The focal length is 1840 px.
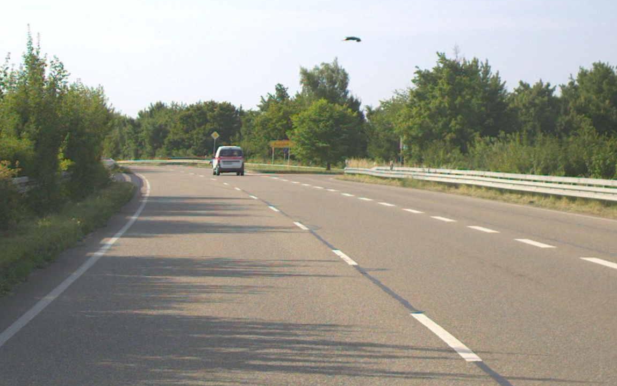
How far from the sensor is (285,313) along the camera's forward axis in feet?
58.7

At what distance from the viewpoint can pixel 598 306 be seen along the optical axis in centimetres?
1952

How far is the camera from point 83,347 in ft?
48.2

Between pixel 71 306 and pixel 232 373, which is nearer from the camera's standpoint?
pixel 232 373

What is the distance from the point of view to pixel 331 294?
2041cm

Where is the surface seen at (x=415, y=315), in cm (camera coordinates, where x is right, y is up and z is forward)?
(104, -118, 1794)

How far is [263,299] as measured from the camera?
64.1 feet

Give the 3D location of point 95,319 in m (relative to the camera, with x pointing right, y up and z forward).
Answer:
(-1.98, -1.17, 17.14)

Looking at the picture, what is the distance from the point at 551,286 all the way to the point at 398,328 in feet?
20.4

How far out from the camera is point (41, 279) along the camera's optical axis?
21.9 metres

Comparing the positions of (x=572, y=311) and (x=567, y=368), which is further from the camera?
(x=572, y=311)

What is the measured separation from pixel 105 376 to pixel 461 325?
5158mm

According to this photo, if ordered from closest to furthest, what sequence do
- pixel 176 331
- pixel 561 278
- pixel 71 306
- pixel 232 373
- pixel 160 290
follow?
pixel 232 373 → pixel 176 331 → pixel 71 306 → pixel 160 290 → pixel 561 278

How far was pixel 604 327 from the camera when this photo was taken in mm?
17231

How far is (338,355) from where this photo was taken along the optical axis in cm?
1427

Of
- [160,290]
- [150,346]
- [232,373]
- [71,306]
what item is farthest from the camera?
[160,290]

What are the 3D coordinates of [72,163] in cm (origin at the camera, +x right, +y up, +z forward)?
(-523, 64, 4070)

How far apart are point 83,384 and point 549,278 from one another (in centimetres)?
1234

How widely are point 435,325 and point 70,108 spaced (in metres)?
21.1

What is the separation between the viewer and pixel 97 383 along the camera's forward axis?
1239cm

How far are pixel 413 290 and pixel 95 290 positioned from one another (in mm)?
3625

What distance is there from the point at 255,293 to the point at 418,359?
644cm

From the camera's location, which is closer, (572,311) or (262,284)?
(572,311)
